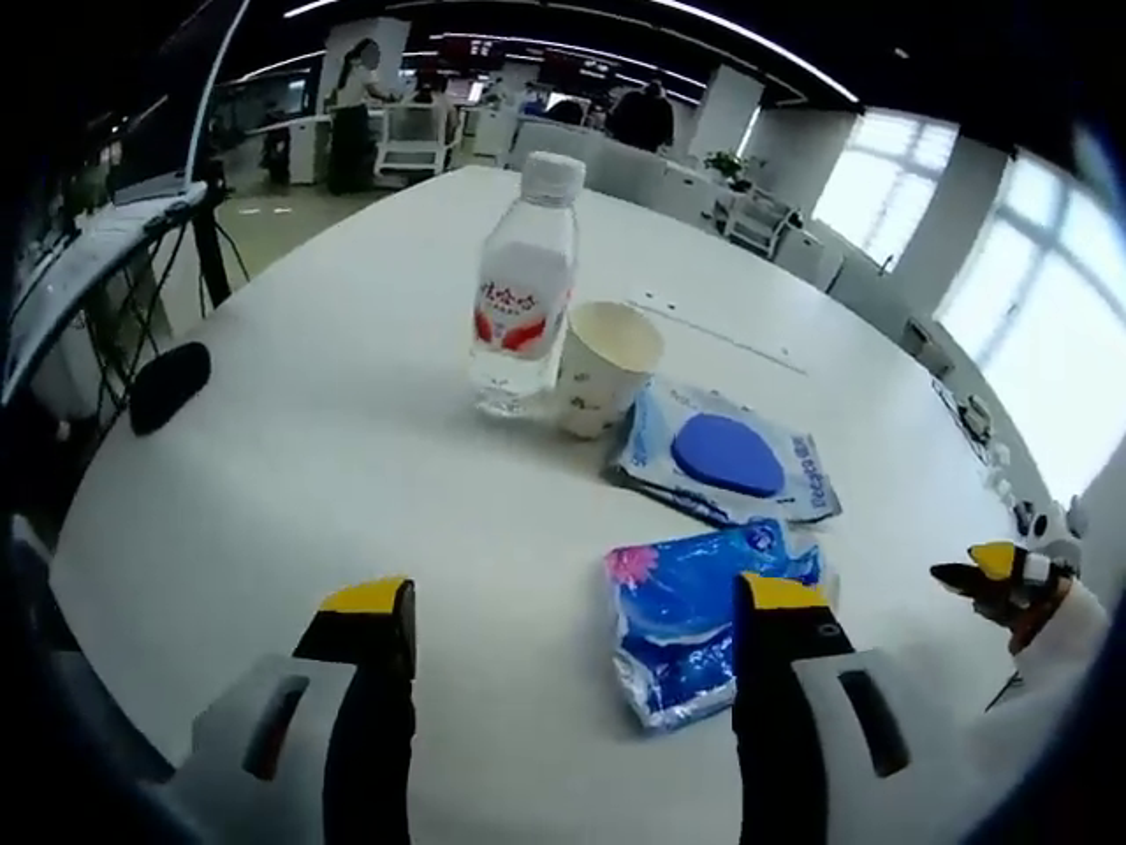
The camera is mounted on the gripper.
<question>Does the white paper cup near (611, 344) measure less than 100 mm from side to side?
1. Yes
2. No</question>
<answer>1. Yes</answer>
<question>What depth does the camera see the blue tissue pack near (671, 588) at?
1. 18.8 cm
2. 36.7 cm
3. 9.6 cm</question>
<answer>1. 18.8 cm</answer>
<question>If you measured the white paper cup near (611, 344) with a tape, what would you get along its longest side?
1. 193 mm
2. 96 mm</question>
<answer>2. 96 mm</answer>
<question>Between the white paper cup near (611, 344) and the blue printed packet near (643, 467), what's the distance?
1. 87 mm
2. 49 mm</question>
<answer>1. 87 mm</answer>
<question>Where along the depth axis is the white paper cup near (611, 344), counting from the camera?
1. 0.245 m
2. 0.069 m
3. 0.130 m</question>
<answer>1. 0.245 m</answer>
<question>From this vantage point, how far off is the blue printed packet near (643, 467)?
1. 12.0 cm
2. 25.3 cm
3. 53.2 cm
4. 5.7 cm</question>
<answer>2. 25.3 cm</answer>
